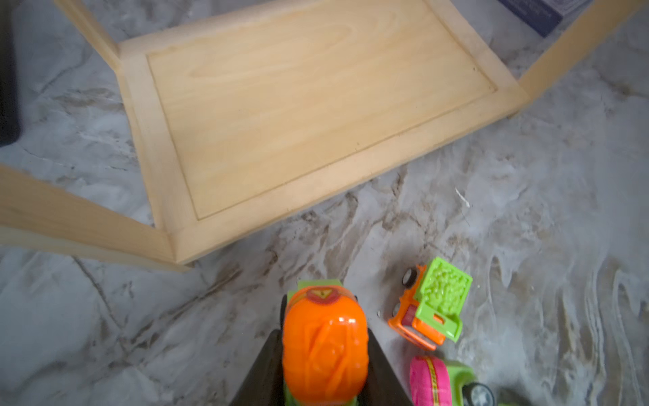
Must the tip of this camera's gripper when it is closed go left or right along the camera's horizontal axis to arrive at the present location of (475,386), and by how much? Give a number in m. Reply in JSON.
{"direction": "right", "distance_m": 0.082}

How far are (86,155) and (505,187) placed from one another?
1.111 ft

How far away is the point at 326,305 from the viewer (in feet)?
0.217

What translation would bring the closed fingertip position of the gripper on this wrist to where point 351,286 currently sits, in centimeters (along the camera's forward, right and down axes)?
(6.5, 2.2, -0.1)

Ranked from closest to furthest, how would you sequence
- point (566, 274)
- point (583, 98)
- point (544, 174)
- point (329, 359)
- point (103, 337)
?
1. point (329, 359)
2. point (103, 337)
3. point (566, 274)
4. point (544, 174)
5. point (583, 98)

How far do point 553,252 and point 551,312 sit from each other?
4.2 centimetres

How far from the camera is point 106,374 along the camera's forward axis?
0.139 m

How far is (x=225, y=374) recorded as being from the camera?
14.1 cm

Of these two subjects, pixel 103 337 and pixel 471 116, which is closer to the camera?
pixel 103 337

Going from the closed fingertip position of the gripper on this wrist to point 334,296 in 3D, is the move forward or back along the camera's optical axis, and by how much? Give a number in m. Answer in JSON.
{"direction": "back", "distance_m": 0.025}

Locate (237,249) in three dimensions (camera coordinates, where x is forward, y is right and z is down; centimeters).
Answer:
(16.4, -6.0, 2.6)

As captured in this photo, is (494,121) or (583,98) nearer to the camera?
(494,121)

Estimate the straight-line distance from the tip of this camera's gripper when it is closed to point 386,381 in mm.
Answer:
36

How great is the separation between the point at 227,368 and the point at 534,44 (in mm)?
392

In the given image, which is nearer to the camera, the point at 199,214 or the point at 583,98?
the point at 199,214

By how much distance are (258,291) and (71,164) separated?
0.573ft

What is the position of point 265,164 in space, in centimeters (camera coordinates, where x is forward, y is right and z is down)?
(16.0, -3.9, -3.1)

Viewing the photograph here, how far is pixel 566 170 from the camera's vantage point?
0.639 ft

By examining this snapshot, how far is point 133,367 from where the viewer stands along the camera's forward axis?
140mm

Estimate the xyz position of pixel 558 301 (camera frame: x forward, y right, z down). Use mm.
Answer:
(163, 170, 61)

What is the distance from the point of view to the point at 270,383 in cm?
6.7

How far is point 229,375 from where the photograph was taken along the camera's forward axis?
141mm

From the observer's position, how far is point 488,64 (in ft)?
0.642

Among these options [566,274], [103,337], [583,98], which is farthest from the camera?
[583,98]

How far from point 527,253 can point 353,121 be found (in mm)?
162

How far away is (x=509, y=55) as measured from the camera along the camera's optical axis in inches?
9.12
